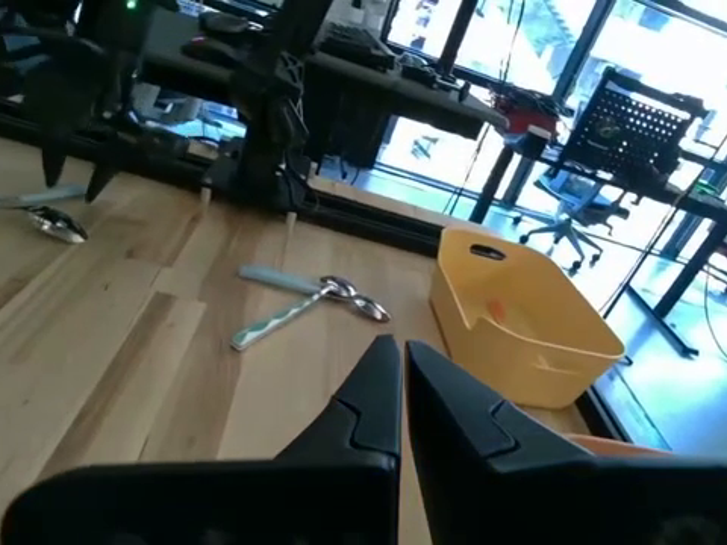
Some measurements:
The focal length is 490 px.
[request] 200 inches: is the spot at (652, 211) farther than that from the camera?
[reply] No.
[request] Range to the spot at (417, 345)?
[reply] 97 millimeters.
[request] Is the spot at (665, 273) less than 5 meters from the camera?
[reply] Yes.
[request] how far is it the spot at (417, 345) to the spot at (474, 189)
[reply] 3582 millimeters.
